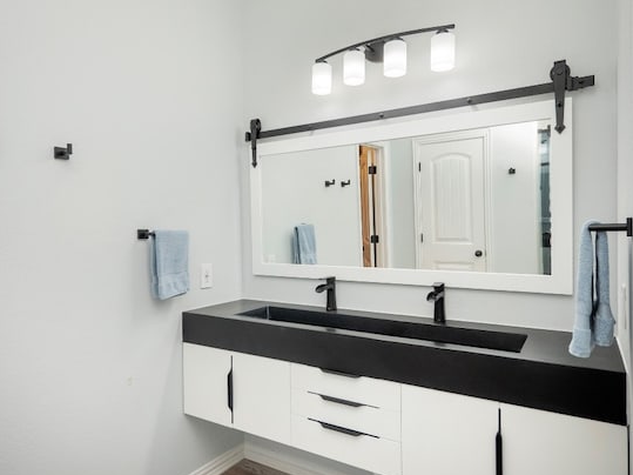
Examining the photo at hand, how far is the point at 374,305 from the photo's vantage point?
2088 millimetres

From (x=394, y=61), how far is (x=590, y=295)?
1262mm

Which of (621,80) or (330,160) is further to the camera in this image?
(330,160)

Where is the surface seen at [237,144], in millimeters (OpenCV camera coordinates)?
(-442, -523, 2467)

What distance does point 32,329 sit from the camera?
5.08 ft

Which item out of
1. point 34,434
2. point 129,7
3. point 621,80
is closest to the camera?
point 621,80

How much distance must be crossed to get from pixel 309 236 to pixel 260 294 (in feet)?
1.45

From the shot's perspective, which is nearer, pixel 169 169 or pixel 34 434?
pixel 34 434

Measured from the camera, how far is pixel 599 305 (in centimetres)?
106

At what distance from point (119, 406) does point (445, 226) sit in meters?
1.59

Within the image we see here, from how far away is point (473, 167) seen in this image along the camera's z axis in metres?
1.85

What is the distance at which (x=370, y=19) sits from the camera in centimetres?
208

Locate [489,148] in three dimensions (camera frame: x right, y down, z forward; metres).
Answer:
(0.70, -0.36, 1.81)

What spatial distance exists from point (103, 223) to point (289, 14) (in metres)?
1.43

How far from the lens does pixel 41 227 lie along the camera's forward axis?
62.1 inches

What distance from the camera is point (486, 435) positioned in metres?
1.39

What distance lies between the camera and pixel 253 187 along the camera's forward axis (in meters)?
2.43

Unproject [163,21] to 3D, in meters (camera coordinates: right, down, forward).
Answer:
(-0.71, -1.00, 2.05)

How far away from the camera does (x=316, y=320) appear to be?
7.15ft

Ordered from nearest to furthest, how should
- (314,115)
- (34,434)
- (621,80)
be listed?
(621,80)
(34,434)
(314,115)

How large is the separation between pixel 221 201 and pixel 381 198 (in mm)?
861

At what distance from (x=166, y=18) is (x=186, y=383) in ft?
5.71

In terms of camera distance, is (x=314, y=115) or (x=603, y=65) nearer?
(x=603, y=65)
